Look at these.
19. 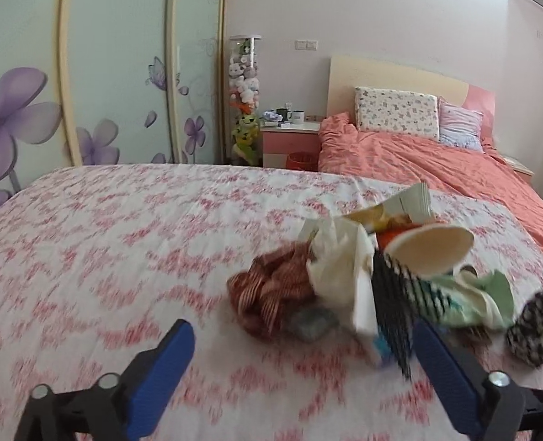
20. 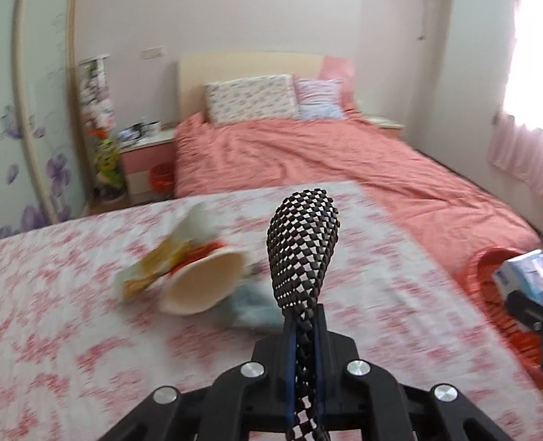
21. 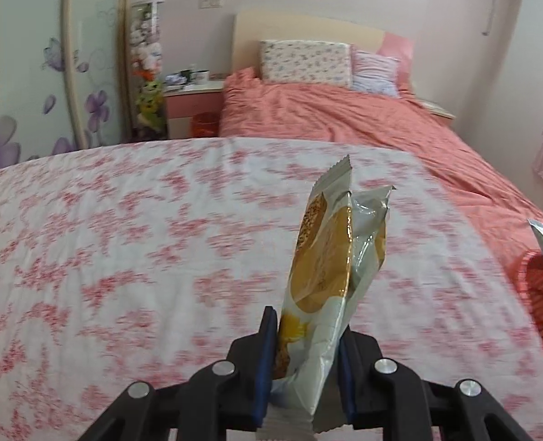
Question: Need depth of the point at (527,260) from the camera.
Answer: approx. 0.9 feet

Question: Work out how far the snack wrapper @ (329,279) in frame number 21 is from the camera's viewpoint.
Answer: approx. 0.3 feet

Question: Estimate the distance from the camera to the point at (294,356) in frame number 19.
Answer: approx. 0.6 feet

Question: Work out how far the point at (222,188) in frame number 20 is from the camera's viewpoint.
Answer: approx. 3.6 feet

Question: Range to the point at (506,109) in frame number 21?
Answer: approx. 6.4 feet

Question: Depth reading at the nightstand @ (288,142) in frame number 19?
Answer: approx. 6.5 feet

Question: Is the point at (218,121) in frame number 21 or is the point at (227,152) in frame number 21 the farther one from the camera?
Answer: the point at (218,121) in frame number 21

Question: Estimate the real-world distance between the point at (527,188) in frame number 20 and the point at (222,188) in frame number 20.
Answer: approx. 8.2 feet

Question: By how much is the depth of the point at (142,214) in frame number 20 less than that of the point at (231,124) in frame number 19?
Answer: 5.8 feet

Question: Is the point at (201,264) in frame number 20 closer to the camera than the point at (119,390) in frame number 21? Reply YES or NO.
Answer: NO

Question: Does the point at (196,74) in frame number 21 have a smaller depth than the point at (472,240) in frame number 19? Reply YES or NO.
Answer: NO

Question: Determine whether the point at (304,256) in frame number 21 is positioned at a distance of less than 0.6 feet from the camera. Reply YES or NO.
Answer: YES

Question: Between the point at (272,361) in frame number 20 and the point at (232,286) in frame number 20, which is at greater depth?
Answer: the point at (232,286) in frame number 20

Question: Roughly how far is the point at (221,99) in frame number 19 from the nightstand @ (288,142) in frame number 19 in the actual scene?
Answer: approx. 2.4 feet

